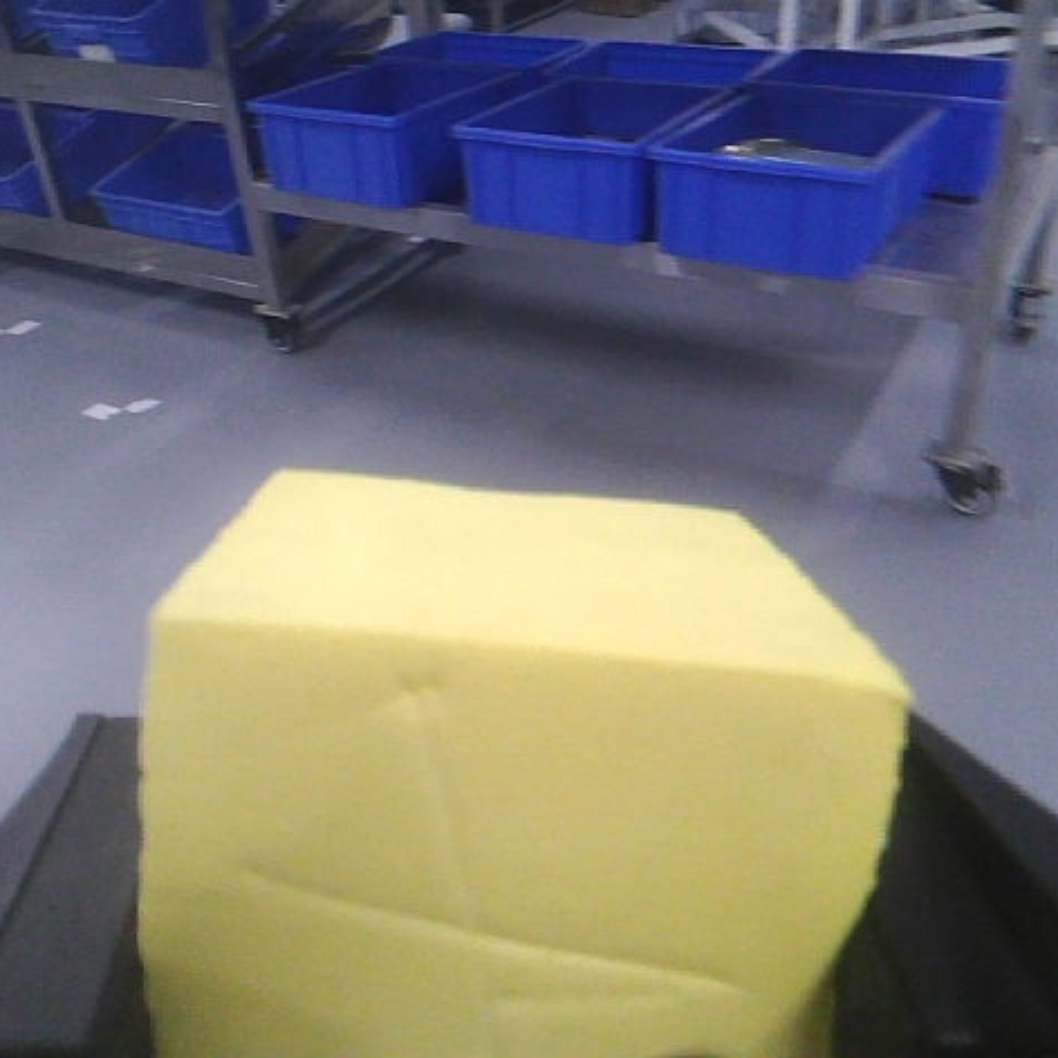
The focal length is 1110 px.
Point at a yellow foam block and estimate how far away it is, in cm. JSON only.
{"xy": [518, 776], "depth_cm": 8.2}
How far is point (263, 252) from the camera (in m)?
2.321
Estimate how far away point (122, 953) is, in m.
0.084
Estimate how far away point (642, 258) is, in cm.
181.8
